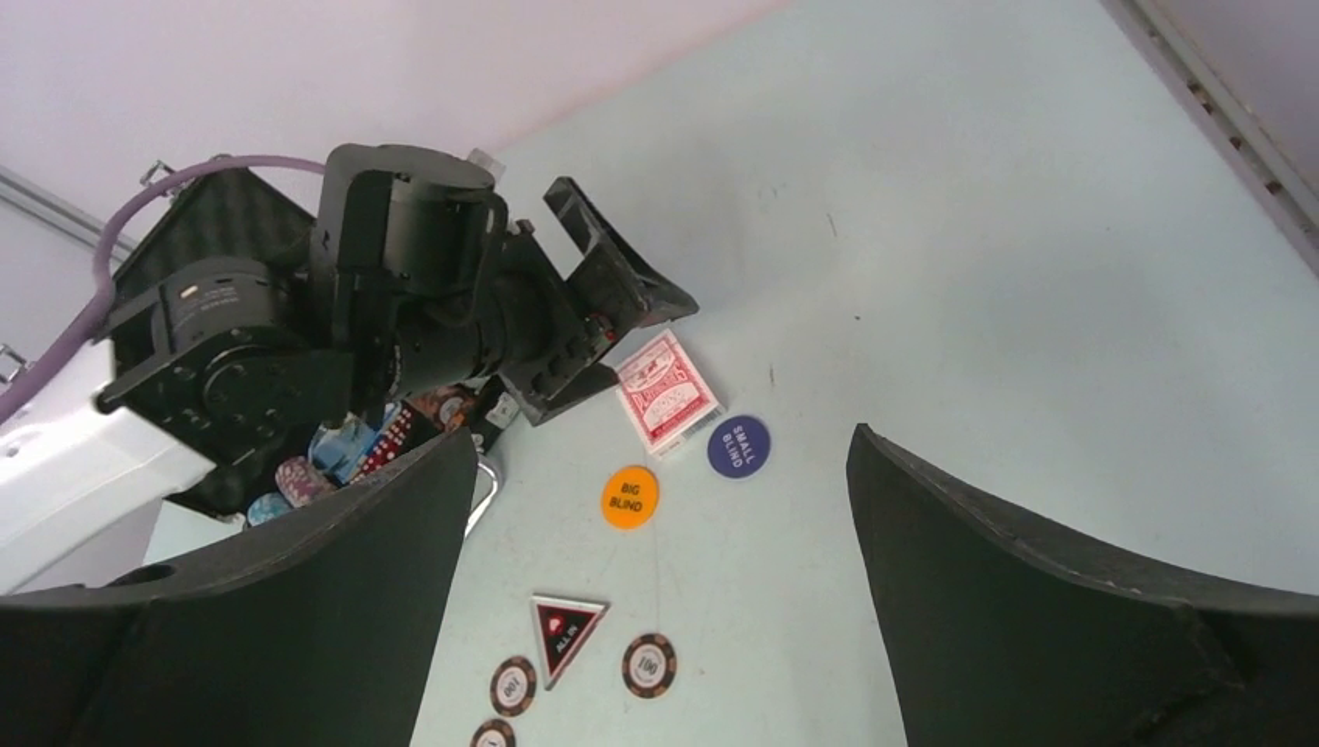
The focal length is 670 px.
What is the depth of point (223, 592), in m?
0.065
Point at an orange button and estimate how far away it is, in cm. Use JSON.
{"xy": [629, 498], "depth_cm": 51.2}
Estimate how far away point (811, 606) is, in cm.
41.8
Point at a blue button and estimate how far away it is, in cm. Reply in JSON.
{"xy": [739, 439], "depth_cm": 49.2}
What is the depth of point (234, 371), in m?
0.260
